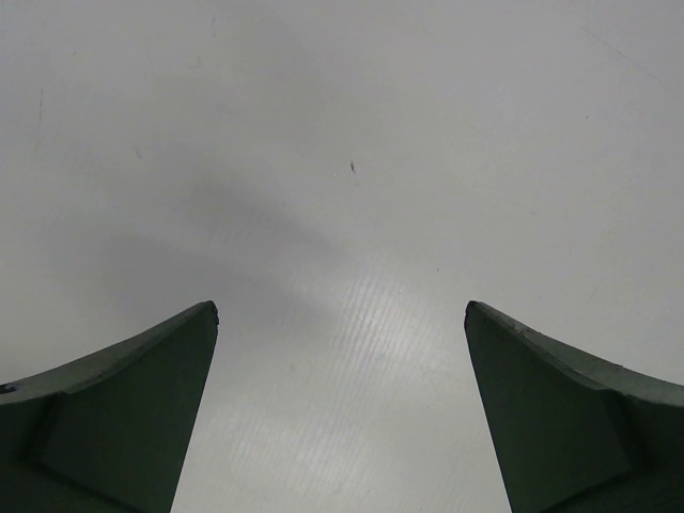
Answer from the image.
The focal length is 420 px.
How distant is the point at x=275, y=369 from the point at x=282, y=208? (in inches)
roughly 4.0 inches
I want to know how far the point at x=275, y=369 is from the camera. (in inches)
Somewhere near 10.6 inches.
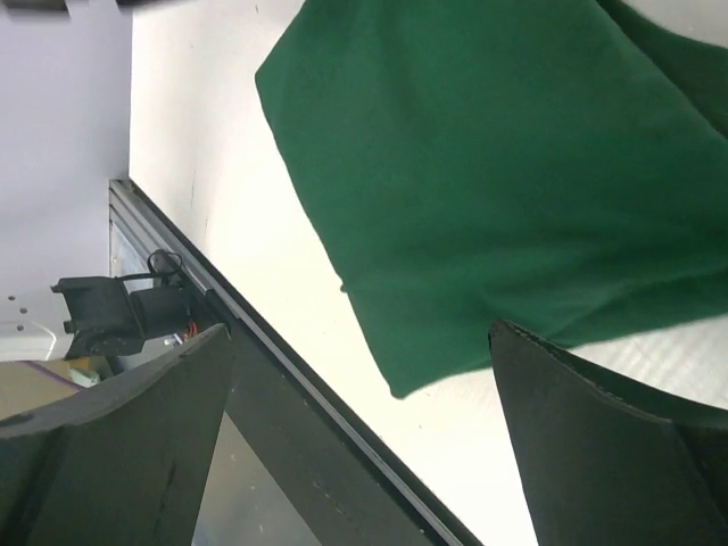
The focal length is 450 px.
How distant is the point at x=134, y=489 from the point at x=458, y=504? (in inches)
roughly 11.2 inches
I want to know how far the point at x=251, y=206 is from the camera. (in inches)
Somewhere near 17.3 inches.
